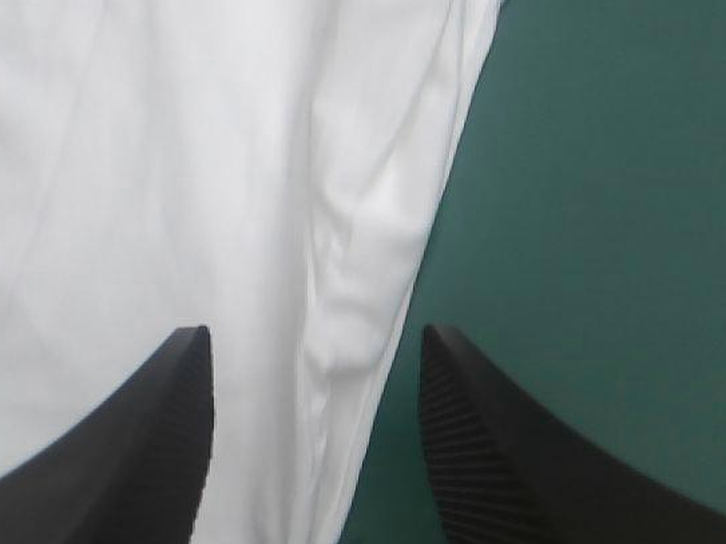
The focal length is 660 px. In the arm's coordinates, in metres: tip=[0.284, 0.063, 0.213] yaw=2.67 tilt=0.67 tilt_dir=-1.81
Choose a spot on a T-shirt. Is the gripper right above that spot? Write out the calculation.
T-shirt: pixel (145, 138)
Spot straight below the gripper: (368, 387)
Offset right in the picture ≈ -0.095 m
Offset up in the picture ≈ 0.103 m
Picture right, in the arm's axes = (cos(yaw), sin(yaw)) = (cos(2.67), sin(2.67)) = (-0.891, 0.454)
Picture up, in the arm's axes = (-sin(yaw), cos(yaw)) = (-0.454, -0.891)
Move = offset right * picture right + offset up * picture up = -0.095 * (-0.891, 0.454) + 0.103 * (-0.454, -0.891) = (0.038, -0.135) m
New position = tip + move = (0.284, 0.063) + (0.038, -0.135) = (0.322, -0.072) m
Length of the move = sqrt(0.038^2 + (-0.135)^2) = 0.140 m
Lined up (within 0.02 m)? 0.140 >= 0.02, so no
